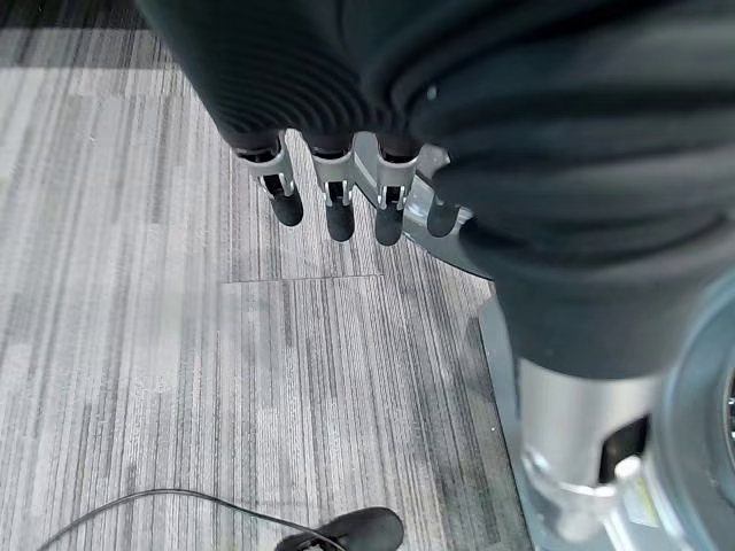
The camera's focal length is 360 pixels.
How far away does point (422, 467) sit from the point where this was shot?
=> About 52.4 cm
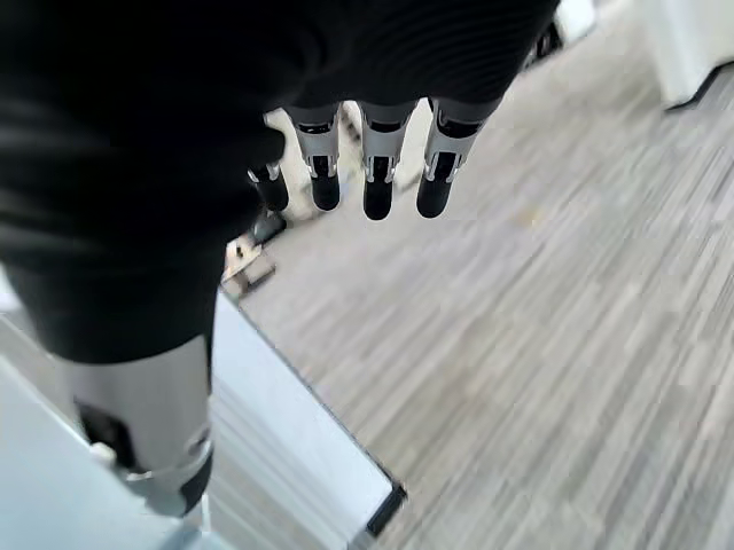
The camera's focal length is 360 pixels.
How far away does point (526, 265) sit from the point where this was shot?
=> About 134.2 cm
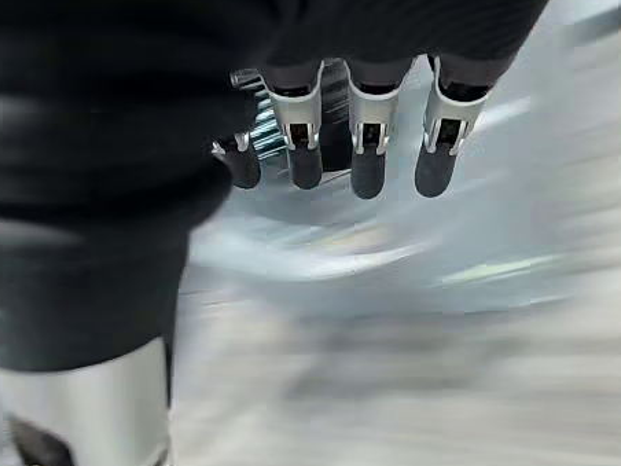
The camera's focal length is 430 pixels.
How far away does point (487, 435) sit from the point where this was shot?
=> About 52.7 cm
